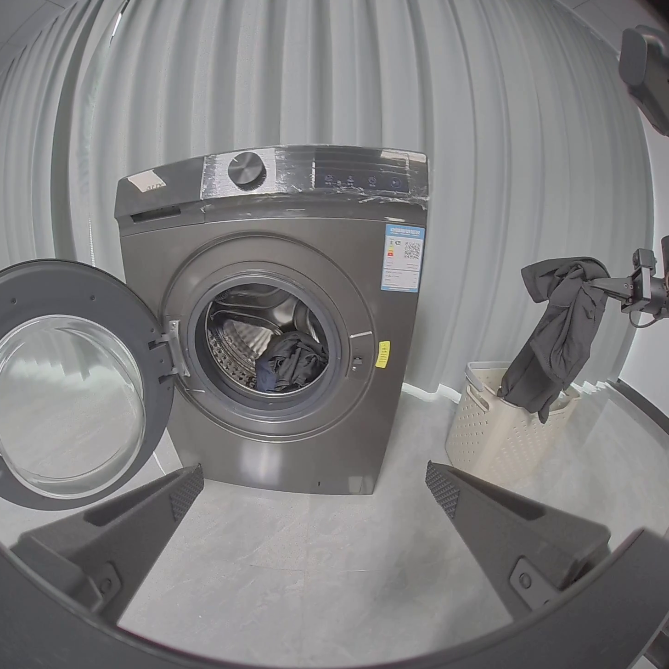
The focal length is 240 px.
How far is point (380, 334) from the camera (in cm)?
42.2
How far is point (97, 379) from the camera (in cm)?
32.9
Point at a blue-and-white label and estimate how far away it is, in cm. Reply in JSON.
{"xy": [403, 244], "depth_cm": 35.4}
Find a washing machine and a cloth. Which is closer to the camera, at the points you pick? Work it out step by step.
Washing machine: at (256, 330), depth ≈ 77.0 cm
Cloth: at (293, 359), depth ≈ 63.5 cm
Depths: 63.5 < 77.0
Answer: cloth
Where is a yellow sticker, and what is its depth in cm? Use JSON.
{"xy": [385, 345], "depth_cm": 42.9}
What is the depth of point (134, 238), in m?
0.381
